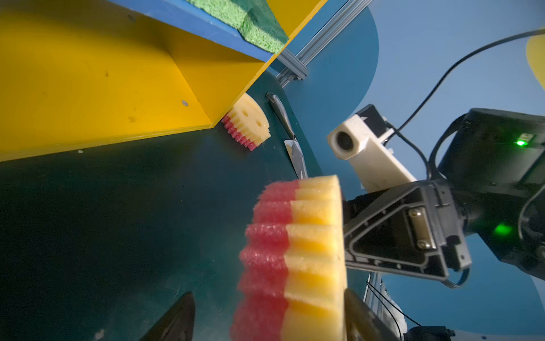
Is the shelved green sponge near (248, 16) closer to the camera or farther from it than the toothed smiley sponge near (292, 284)? farther
If the gripper has to get closer to the shelved green sponge near (248, 16), which way should it move vertically in the image, down or up? up
Direction in the image for moving the toothed smiley sponge near (292, 284) to the shelved green sponge near (248, 16)? Answer up or down. up
Going sideways, which direction moves the gripper toward the toothed smiley sponge near (292, 284): right or left? right
Hey, can you tell whether the gripper is left or right of the shelved green sponge near (248, 16) in this picture? right
